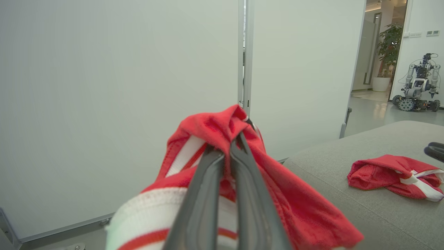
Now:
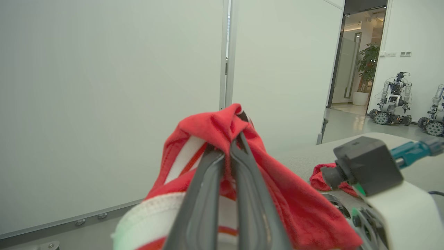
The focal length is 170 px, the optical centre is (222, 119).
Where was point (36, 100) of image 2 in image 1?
[53, 103]
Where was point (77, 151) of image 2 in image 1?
[97, 153]
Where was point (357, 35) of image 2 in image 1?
[376, 16]
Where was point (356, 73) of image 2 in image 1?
[376, 57]
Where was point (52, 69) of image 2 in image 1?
[67, 69]
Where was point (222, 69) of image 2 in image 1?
[240, 60]
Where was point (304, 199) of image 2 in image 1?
on the gripper
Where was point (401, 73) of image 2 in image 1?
[428, 55]
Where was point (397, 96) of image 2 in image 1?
[424, 80]
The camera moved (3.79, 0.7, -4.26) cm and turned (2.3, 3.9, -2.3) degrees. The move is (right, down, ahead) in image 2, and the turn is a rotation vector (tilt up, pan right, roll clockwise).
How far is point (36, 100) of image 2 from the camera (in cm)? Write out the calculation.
In image 1: (53, 103)
Lens distortion: too large to triangulate
Estimated depth ≈ 53.1 cm
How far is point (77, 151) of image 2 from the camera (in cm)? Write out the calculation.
In image 1: (97, 153)
Lens distortion: too large to triangulate
Estimated depth ≈ 62.6 cm
